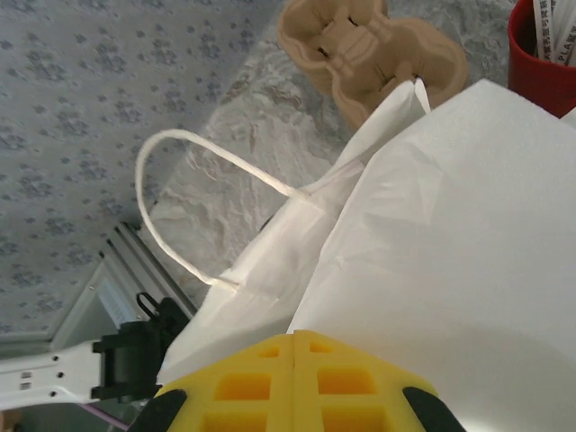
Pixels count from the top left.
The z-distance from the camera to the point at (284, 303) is 237 mm.
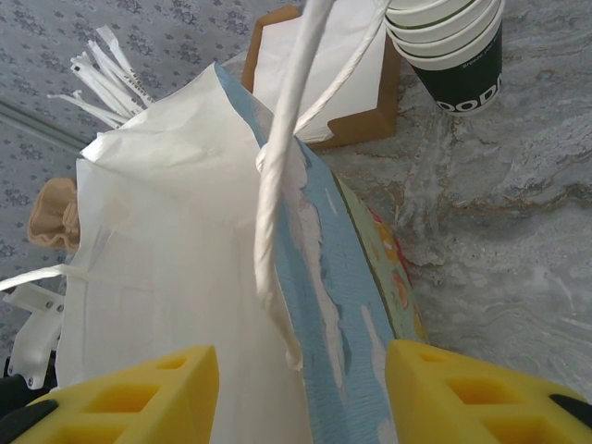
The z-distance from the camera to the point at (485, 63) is 304 mm.
